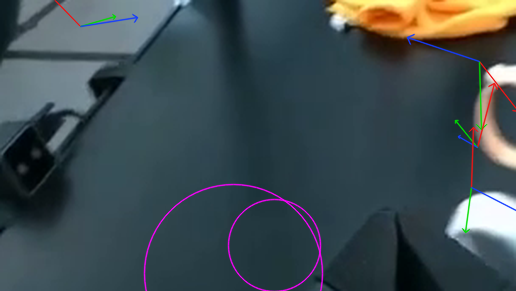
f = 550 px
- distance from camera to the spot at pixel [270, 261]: 36 cm
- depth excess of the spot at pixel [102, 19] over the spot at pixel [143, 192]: 223 cm
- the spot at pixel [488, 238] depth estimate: 18 cm
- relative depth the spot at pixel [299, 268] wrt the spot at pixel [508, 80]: 9 cm
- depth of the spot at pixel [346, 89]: 50 cm
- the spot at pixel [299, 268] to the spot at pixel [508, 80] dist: 17 cm
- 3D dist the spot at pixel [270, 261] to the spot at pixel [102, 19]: 250 cm
